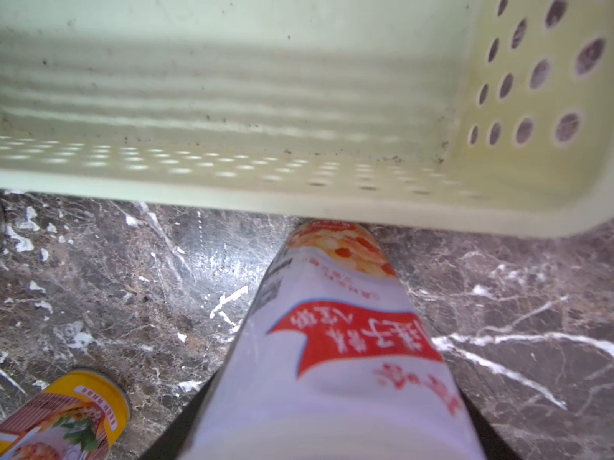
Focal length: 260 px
From where the picture was taken, the surface at (x=602, y=307) is about 0.140 m away.
From where the picture was taken, the surface at (x=531, y=35) is about 0.079 m away.
Depth comparison of the surface at (x=606, y=295) and the surface at (x=128, y=442): the farther is the surface at (x=128, y=442).
The distance from the camera to the surface at (x=546, y=376) comes out to 0.157 m.
